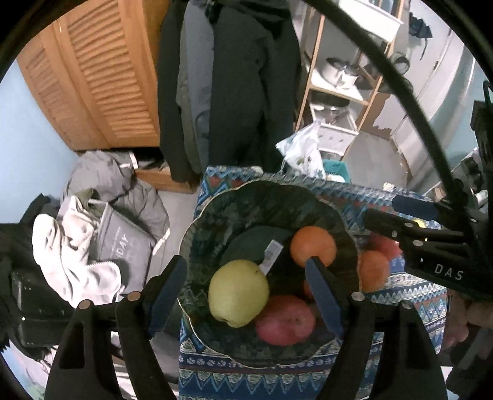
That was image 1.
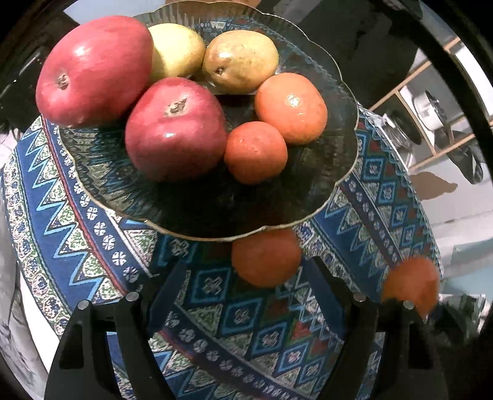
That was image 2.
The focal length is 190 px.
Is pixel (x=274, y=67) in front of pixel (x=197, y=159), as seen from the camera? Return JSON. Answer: {"estimate": false}
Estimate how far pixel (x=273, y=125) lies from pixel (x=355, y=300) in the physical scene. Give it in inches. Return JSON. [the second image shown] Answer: {"estimate_in": 4.8}
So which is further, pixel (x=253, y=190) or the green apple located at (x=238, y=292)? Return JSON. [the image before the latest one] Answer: {"estimate": "pixel (x=253, y=190)"}
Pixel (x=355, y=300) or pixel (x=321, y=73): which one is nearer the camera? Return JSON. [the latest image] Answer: {"estimate": "pixel (x=355, y=300)"}
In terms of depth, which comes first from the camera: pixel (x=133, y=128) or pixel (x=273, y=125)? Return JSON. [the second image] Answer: {"estimate": "pixel (x=133, y=128)"}
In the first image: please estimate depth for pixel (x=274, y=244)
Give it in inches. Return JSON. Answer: {"estimate_in": 10.8}
